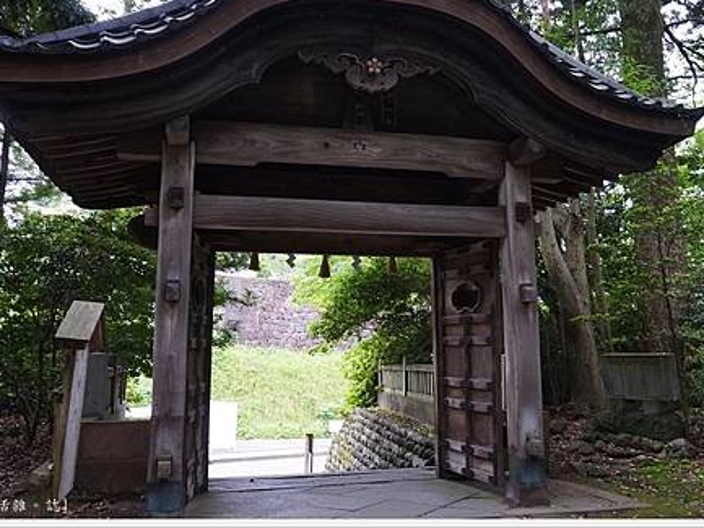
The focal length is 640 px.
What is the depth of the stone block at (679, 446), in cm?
729.3
